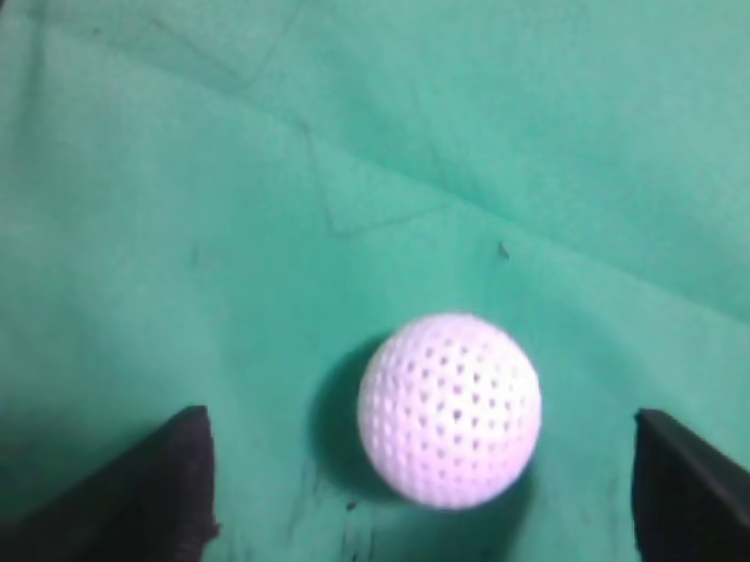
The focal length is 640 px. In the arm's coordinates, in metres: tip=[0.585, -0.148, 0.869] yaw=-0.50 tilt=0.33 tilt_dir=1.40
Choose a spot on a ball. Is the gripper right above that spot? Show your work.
Ball: at (451, 409)
Where the gripper would land: (424, 376)
Gap right in the image ≈ 0.006 m
Gap up in the image ≈ -0.006 m
Image right, in the arm's axes = (cos(yaw), sin(yaw)) = (cos(-0.50), sin(-0.50)) = (0.878, -0.479)
Image up, in the arm's axes = (-sin(yaw), cos(yaw)) = (0.479, 0.878)
Move = gap right × image right + gap up × image up = 0.006 × (0.878, -0.479) + (-0.006) × (0.479, 0.878) = (0.002, -0.008) m
Goal = tip + move = (0.585, -0.148) + (0.002, -0.008) = (0.587, -0.156) m
Length of the move = √(0.002² + (-0.008)²) = 0.008 m
Lined up (within 0.02 m)? 0.008 < 0.02, so yes
